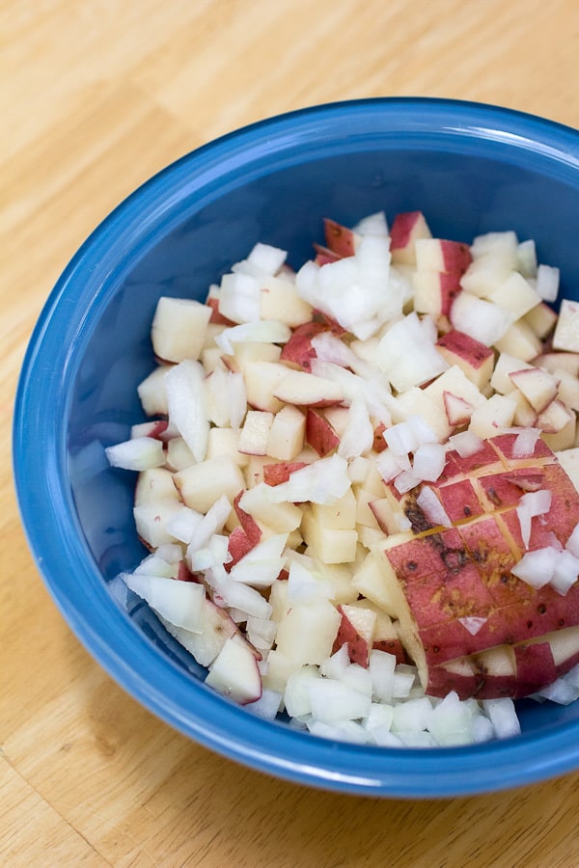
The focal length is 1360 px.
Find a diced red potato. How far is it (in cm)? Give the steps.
Pixel: (442, 256)
Edge pixels: (416, 253), (472, 258)
Span in pixels = √((472 - 416)² + (258 - 253)²) = 56 px
Actual span ≈ 1.6 cm
Depth = focal length · actual span / span in pixels = 1360 · 1.6 / 56 = 38.9 cm
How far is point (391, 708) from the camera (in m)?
0.339
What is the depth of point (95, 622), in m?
0.319
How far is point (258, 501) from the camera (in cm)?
35.2
